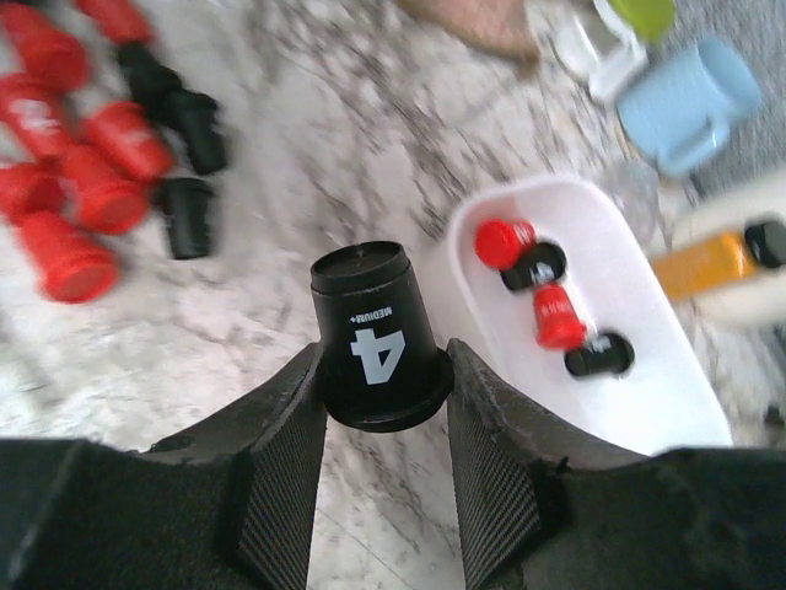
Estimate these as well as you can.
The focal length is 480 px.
[request] In this image, is the black coffee capsule at (386,377) narrower than 5.7 cm? Reply YES or NO.
[reply] YES.
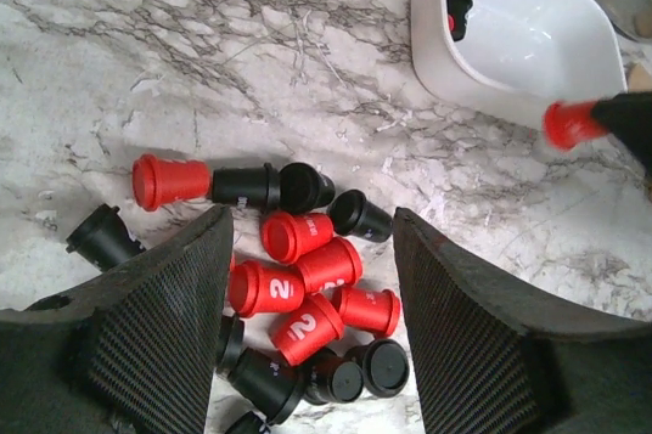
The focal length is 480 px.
[request] In this image, is the red coffee capsule at (313,326) narrower than 1 cm? Reply YES or NO.
[reply] NO.
